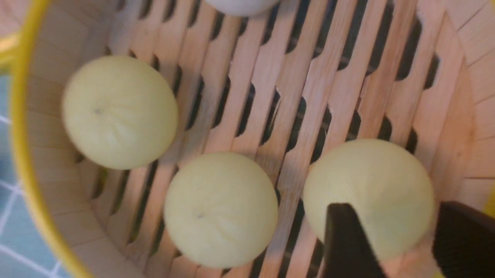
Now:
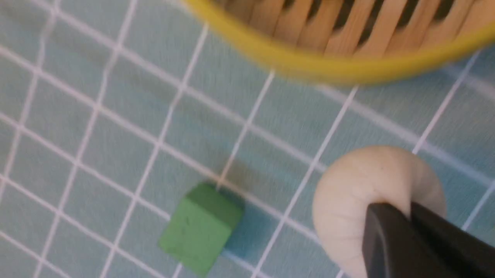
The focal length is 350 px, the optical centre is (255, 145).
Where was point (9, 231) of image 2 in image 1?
out of view
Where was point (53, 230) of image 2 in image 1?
out of view
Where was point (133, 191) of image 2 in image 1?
out of view
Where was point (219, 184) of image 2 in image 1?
out of view
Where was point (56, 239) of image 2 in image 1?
out of view
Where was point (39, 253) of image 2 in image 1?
out of view
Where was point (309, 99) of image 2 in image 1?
out of view
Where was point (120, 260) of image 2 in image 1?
out of view
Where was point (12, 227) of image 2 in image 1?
out of view
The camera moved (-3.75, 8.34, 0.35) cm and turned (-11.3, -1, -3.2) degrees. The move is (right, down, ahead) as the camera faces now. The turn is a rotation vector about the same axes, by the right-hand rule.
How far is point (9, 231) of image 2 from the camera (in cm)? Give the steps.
Same point in image 1: out of view, so can't triangulate
Depth: about 28.0 cm
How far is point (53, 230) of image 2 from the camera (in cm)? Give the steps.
Same point in image 1: out of view, so can't triangulate
Depth: about 27.1 cm
